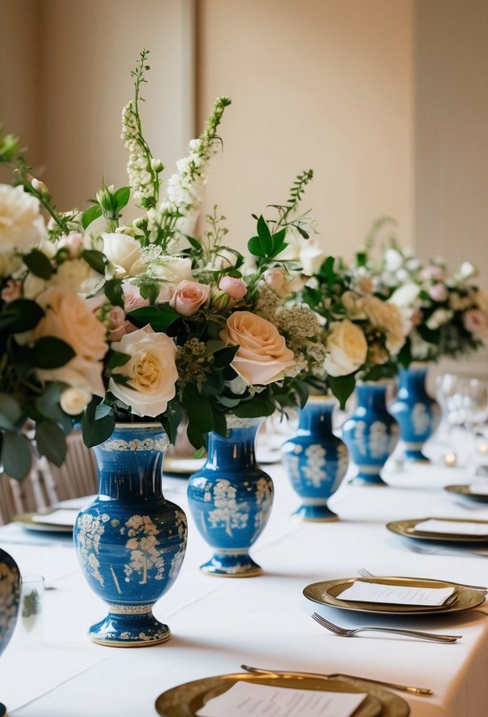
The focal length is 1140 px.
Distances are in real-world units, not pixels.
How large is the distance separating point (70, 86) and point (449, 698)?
5.82 metres

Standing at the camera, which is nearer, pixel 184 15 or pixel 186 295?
pixel 186 295

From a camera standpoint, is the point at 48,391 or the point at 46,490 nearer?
the point at 48,391

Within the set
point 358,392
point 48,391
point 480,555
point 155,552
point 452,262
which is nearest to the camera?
point 48,391

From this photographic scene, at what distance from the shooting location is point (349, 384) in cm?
236

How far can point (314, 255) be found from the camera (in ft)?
8.72

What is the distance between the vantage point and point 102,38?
6683 millimetres

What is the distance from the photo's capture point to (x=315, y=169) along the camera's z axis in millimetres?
6309

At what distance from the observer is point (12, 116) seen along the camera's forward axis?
648 cm

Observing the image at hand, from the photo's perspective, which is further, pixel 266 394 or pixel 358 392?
pixel 358 392

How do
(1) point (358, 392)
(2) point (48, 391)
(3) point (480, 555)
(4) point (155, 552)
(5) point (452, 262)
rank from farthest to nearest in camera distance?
(5) point (452, 262) > (1) point (358, 392) > (3) point (480, 555) > (4) point (155, 552) > (2) point (48, 391)

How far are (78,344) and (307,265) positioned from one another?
152 cm

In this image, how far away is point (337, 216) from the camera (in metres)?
6.29

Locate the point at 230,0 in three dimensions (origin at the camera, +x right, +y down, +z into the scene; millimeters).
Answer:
(-79, -2010, 6484)

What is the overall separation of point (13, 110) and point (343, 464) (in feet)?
14.6

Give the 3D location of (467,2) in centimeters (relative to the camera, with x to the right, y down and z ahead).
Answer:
(115, -183, 597)

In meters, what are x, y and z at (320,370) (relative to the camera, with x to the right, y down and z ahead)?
(0.16, 0.02, 2.42)

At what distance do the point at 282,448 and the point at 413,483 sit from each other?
783 millimetres

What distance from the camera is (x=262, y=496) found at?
2098 millimetres

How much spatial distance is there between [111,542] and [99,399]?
0.23 meters

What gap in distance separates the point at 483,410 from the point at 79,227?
79.1 inches

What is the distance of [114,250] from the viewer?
1.62m

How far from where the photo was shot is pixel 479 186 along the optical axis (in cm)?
598
